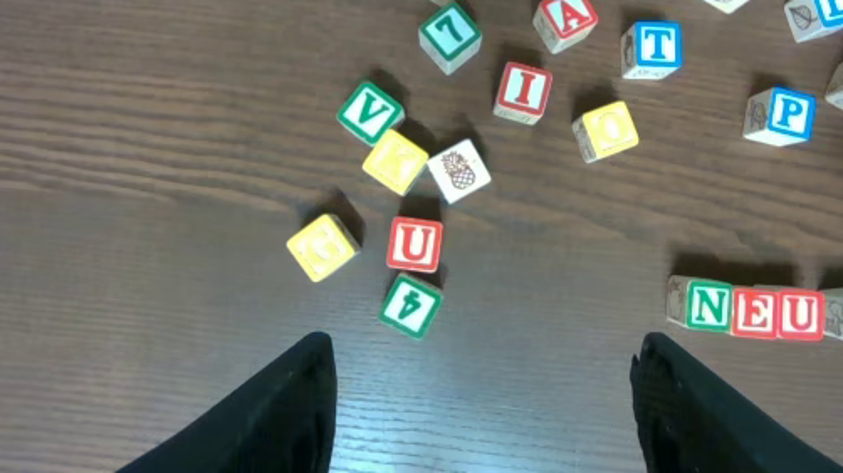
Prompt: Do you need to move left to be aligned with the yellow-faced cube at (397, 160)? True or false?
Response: True

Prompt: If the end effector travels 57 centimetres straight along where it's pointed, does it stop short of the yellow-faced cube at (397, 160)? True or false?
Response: False

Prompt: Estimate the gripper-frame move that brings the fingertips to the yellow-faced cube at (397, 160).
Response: 5.1 centimetres left, 6.8 centimetres down and 23.0 centimetres forward

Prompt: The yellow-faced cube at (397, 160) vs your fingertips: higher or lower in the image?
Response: Higher

